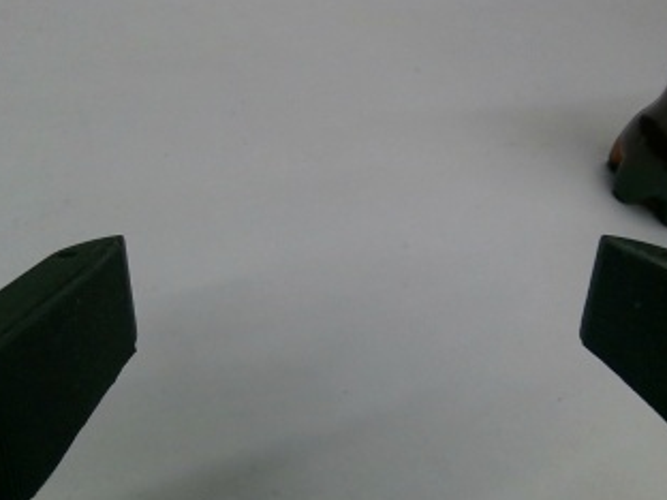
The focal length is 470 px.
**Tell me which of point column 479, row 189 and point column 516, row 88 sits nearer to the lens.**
point column 479, row 189

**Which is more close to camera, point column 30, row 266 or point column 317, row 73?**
point column 30, row 266

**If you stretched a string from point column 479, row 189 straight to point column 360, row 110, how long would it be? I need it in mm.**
about 72 mm

